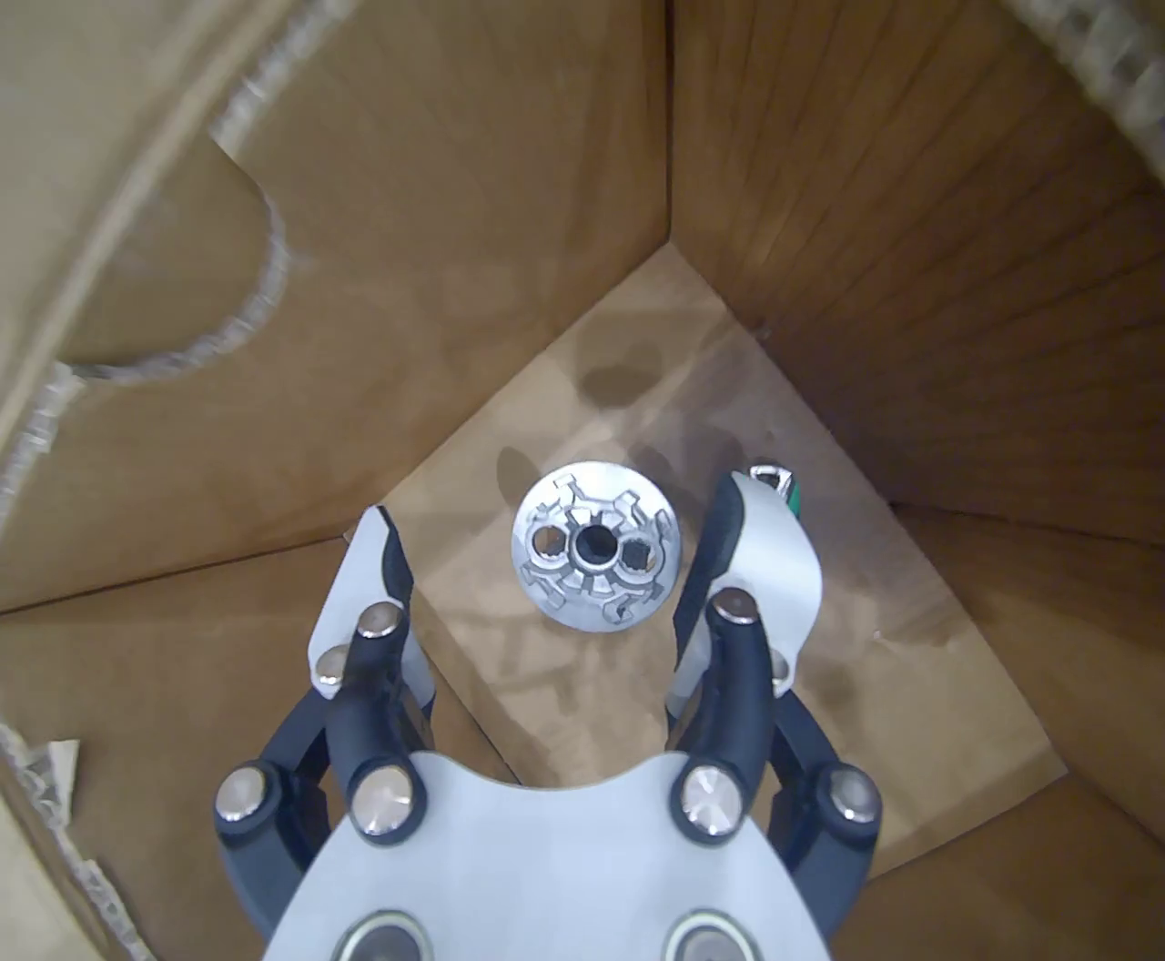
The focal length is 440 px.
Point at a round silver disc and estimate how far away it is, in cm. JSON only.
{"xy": [596, 545], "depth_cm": 15.6}
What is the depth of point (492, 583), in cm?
22.2
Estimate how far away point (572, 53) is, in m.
0.084
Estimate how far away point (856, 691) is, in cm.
18.5
